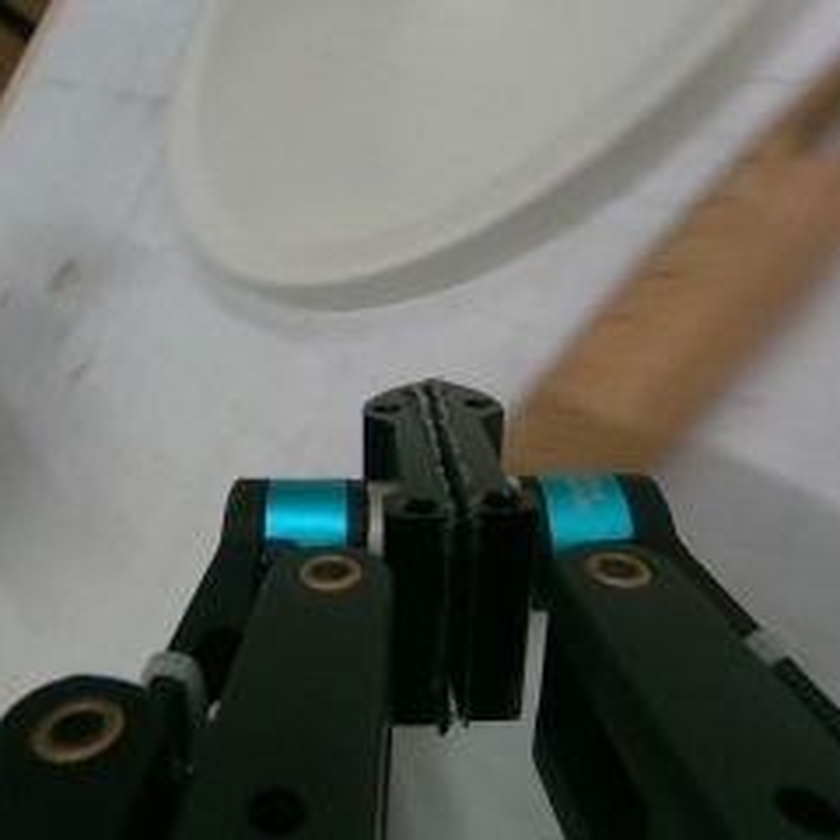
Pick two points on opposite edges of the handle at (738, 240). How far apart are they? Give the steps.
True span ≈ 2.1 cm
Edges: (698, 205), (801, 295)
Span in the image = sqrt((801 - 698)^2 + (295 - 205)^2) = 137 px
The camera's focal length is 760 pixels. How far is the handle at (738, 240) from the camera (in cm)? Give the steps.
Distance = focal length * true span / span in the image = 760 * 2.1 / 137 = 11.6 cm
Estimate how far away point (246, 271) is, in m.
0.198
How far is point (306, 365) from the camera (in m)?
0.188
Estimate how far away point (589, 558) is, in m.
0.068
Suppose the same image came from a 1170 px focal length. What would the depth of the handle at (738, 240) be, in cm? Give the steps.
Distance = focal length * true span / span in the image = 1170 * 2.1 / 137 = 17.9 cm
